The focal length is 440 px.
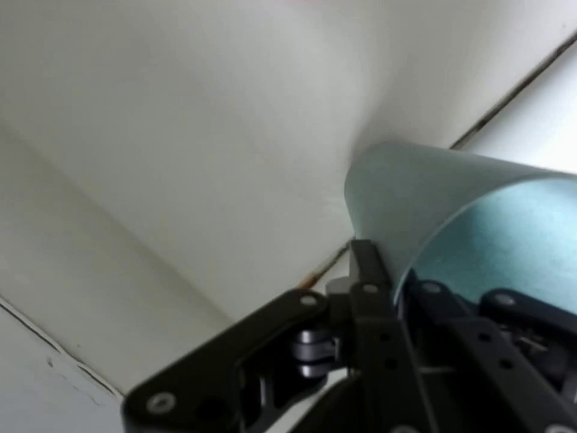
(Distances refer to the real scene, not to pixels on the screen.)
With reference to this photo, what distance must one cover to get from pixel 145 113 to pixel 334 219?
0.134 meters

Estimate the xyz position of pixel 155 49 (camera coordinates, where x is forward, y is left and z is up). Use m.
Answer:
(0.259, 0.077, 0.098)

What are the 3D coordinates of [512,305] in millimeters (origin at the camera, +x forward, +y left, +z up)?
(115, -59, -24)

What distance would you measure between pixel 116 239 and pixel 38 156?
0.071m

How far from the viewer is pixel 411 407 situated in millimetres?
74

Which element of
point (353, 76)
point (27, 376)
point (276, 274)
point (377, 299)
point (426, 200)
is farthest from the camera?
point (276, 274)

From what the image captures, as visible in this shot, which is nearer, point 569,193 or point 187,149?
point 569,193

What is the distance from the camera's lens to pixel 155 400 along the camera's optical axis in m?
0.086

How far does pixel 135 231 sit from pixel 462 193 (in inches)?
8.68

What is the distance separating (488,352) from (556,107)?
8.53 inches

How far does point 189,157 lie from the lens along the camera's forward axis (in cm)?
27.6

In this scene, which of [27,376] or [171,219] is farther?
[171,219]

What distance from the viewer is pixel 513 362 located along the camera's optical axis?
0.290ft

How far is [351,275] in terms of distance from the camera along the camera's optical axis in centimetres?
15.7

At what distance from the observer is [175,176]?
0.920 feet

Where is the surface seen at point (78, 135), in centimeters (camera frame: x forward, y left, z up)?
(27.7, 13.0, 5.0)

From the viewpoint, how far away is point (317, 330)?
117 millimetres

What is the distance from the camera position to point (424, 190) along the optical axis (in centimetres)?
15.4

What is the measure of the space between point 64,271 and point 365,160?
0.179 metres

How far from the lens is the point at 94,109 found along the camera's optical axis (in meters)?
0.271

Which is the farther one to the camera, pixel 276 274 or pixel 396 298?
pixel 276 274

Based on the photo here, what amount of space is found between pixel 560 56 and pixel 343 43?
0.403 feet

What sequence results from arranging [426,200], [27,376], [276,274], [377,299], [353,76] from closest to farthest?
[377,299], [426,200], [27,376], [353,76], [276,274]
